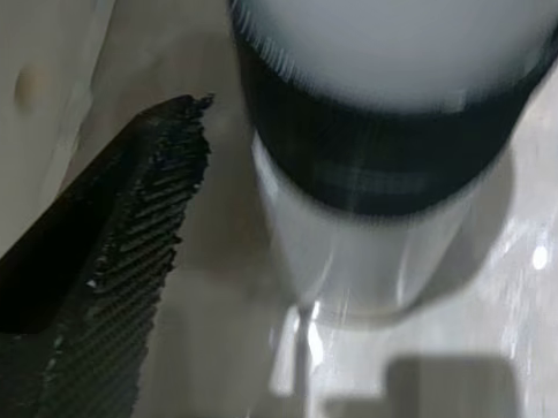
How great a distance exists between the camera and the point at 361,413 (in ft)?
0.75

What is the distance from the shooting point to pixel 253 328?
23.6 cm

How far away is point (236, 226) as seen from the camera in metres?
0.24

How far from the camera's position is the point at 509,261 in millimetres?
237

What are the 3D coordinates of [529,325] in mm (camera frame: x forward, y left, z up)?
(231, -81, -37)

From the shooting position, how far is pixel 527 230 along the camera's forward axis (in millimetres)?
239

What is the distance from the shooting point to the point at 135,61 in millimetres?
261

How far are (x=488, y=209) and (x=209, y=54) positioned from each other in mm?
109

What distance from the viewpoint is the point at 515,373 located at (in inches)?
8.96

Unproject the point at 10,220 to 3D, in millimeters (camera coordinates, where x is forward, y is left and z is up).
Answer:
(241, 80, -3)

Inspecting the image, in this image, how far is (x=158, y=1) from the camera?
26.7cm

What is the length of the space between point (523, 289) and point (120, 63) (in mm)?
156

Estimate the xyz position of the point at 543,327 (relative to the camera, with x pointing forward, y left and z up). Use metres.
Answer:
(0.231, -0.086, -0.038)

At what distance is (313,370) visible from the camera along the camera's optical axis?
0.760 feet
